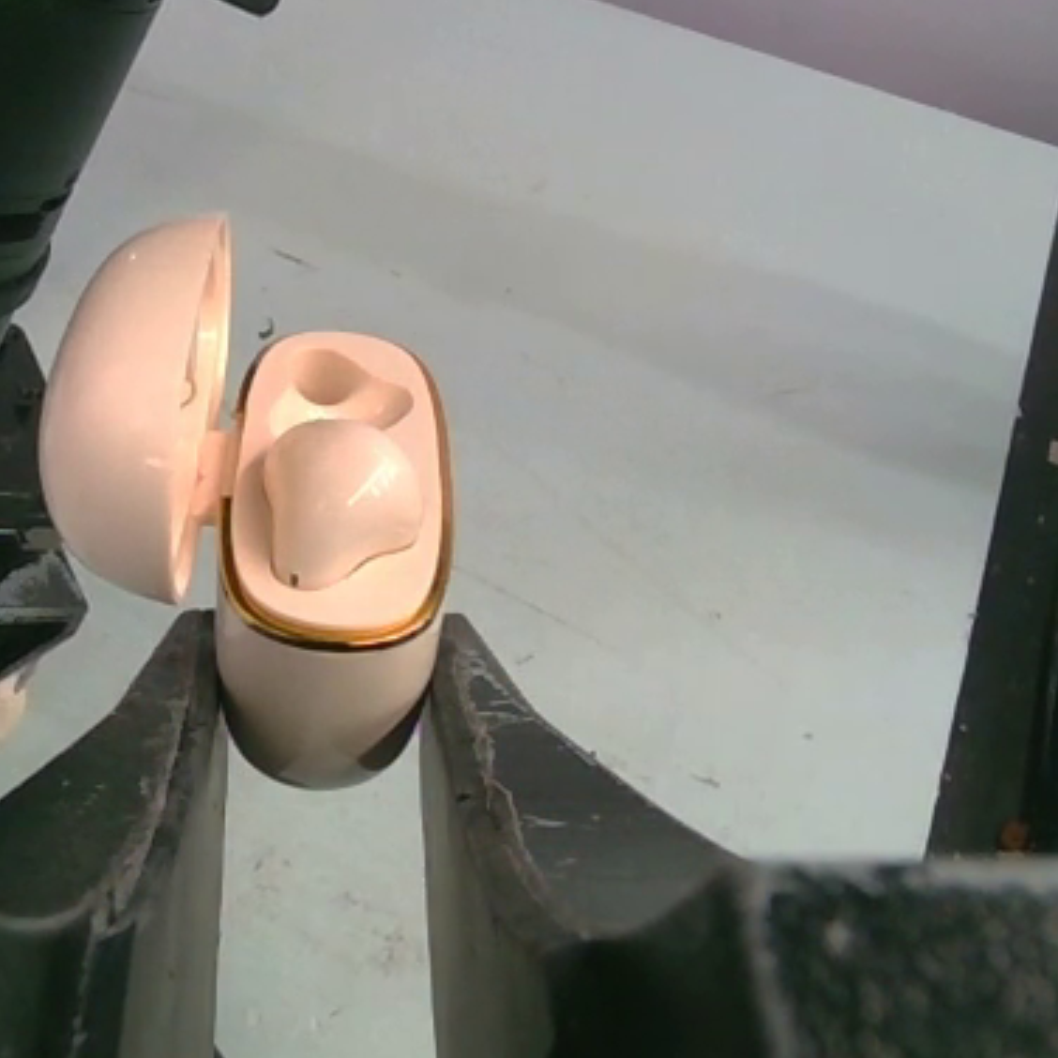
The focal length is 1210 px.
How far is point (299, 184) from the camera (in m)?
0.51
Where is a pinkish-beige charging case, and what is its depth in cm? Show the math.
Pixel: (310, 482)
Edge pixels: (94, 281), (429, 672)
Span in pixels = sqrt((429 - 94)^2 + (672 - 281)^2) = 515 px
Physical span ≈ 4.8 cm
Depth = focal length * physical span / span in pixels = 1210 * 4.8 / 515 = 11.3 cm
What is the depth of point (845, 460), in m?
0.42
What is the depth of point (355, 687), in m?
0.11
